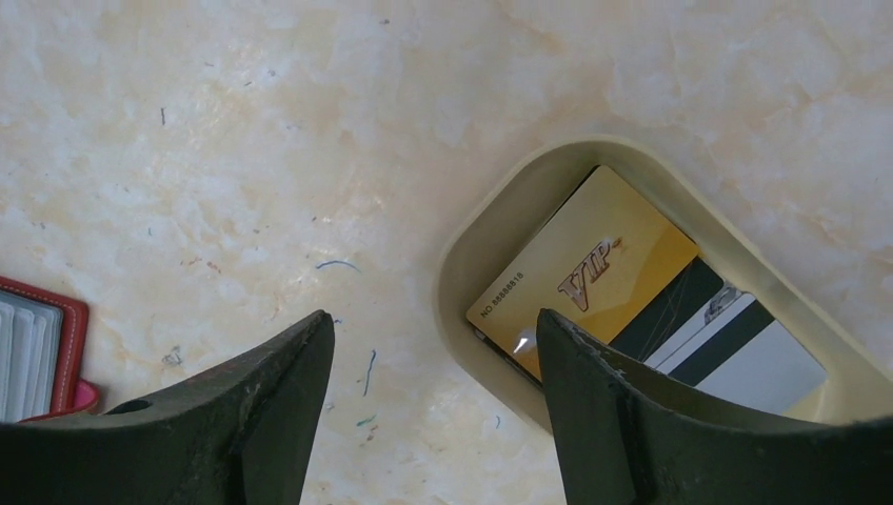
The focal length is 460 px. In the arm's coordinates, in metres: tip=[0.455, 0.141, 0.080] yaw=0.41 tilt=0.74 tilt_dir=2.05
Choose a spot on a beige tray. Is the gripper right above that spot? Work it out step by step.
Beige tray: pixel (854, 397)
Going straight down, the gripper lands at: (443, 287)
Gap right in the picture ~ 0.179 m
Gap up in the picture ~ -0.046 m
Picture right, in the arm's axes = (cos(yaw), sin(yaw)) = (cos(0.41), sin(0.41)) = (0.917, 0.399)
Picture up, in the arm's axes = (-sin(yaw), cos(yaw)) = (-0.399, 0.917)
Move = gap right * picture right + gap up * picture up = 0.179 * (0.917, 0.399) + (-0.046) * (-0.399, 0.917) = (0.182, 0.029) m
New position = tip + move = (0.455, 0.141) + (0.182, 0.029) = (0.637, 0.170) m
Distance to move = sqrt(0.182**2 + 0.029**2) = 0.184 m
Lined up (within 0.02 m)? 0.184 >= 0.02, so no
